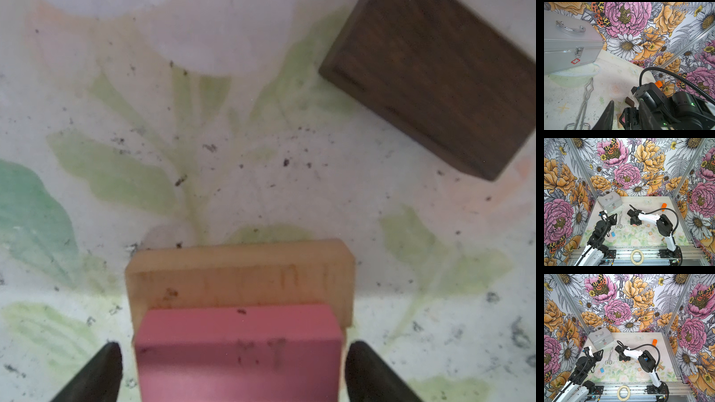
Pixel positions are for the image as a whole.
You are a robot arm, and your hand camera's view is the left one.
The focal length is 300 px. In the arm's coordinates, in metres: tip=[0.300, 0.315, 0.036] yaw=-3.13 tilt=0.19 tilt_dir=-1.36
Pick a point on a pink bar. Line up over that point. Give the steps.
Pink bar: at (238, 363)
Spot straight below the gripper: (230, 360)
Gap right in the image ~ 0.002 m
Gap up in the image ~ 0.005 m
Image right, in the arm's axes = (cos(yaw), sin(yaw)) = (cos(-3.13), sin(-3.13)) = (-1.000, -0.012)
Image up, in the arm's axes = (-sin(yaw), cos(yaw)) = (0.012, -1.000)
Move = gap right * image right + gap up * image up = 0.002 * (-1.000, -0.012) + 0.005 * (0.012, -1.000) = (-0.002, -0.005) m
Target = tip + move = (0.300, 0.315) + (-0.002, -0.005) = (0.298, 0.310) m
Distance to move = sqrt((-0.002)**2 + (-0.005)**2) = 0.005 m
Lined up to begin with (within 0.02 m)? 0.005 < 0.02, so yes
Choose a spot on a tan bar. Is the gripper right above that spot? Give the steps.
Tan bar: at (238, 276)
Spot straight below the gripper: (230, 360)
Gap right in the image ~ 0.002 m
Gap up in the image ~ 0.023 m
Image right, in the arm's axes = (cos(yaw), sin(yaw)) = (cos(-3.13), sin(-3.13)) = (-1.000, -0.012)
Image up, in the arm's axes = (-sin(yaw), cos(yaw)) = (0.012, -1.000)
Move = gap right * image right + gap up * image up = 0.002 * (-1.000, -0.012) + 0.023 * (0.012, -1.000) = (-0.002, -0.023) m
Target = tip + move = (0.300, 0.315) + (-0.002, -0.023) = (0.298, 0.292) m
Distance to move = sqrt((-0.002)**2 + (-0.023)**2) = 0.023 m
Lined up (within 0.02 m)? 0.023 >= 0.02, so no
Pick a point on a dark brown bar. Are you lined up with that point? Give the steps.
Dark brown bar: at (439, 67)
Spot straight below the gripper: (230, 360)
Gap right in the image ~ 0.056 m
Gap up in the image ~ 0.081 m
Image right, in the arm's axes = (cos(yaw), sin(yaw)) = (cos(-3.13), sin(-3.13)) = (-1.000, -0.012)
Image up, in the arm's axes = (-sin(yaw), cos(yaw)) = (0.012, -1.000)
Move = gap right * image right + gap up * image up = 0.056 * (-1.000, -0.012) + 0.081 * (0.012, -1.000) = (-0.055, -0.082) m
Target = tip + move = (0.300, 0.315) + (-0.055, -0.082) = (0.245, 0.233) m
Distance to move = sqrt((-0.055)**2 + (-0.082)**2) = 0.099 m
Lined up (within 0.02 m)? 0.099 >= 0.02, so no
